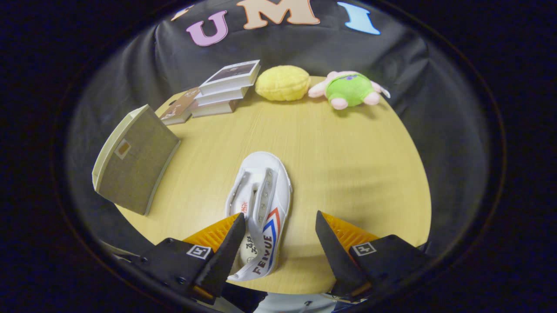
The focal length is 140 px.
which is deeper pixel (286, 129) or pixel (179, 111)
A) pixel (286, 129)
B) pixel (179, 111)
B
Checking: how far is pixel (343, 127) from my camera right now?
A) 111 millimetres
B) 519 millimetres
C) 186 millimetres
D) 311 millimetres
D
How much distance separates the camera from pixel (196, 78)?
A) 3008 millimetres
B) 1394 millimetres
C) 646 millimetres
C
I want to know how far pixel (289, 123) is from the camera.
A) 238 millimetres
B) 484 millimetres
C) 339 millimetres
C
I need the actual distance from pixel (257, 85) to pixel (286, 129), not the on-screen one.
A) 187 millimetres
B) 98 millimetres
A
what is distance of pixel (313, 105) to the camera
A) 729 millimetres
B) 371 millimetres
B
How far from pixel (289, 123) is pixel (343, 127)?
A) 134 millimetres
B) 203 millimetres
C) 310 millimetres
A
